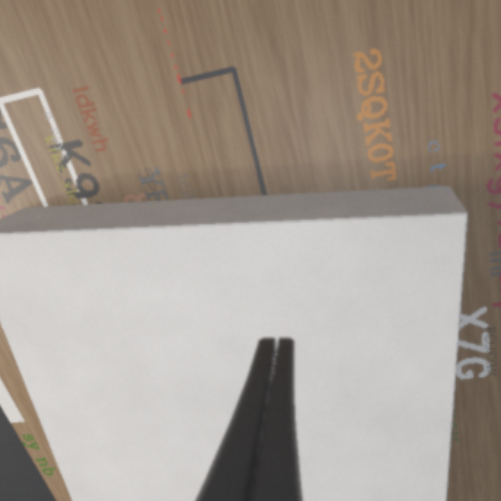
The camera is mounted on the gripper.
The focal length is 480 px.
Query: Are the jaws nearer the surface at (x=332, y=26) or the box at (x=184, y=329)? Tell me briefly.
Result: The box sits closer.
